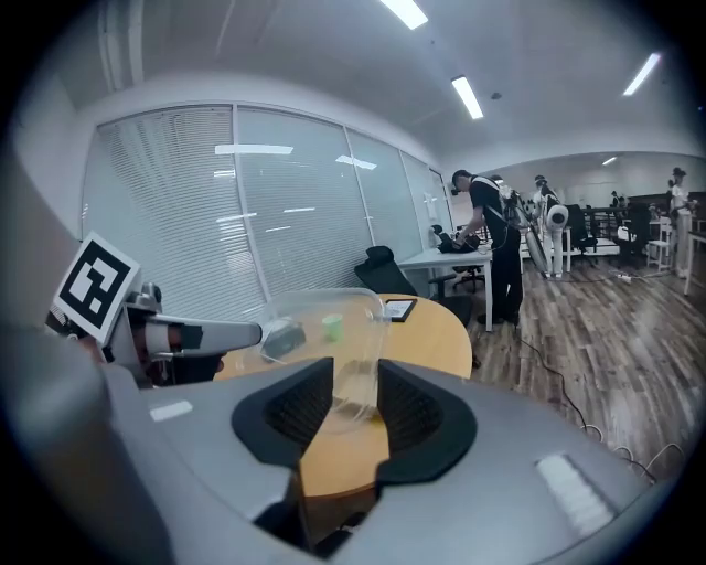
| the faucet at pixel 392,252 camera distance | faucet not found |
| the person at pixel 506,248 camera depth | 112.8 cm |
| distance from pixel 418,286 to pixel 386,226 | 100.1 cm |
| depth reading for pixel 432,349 | 39.8 cm |
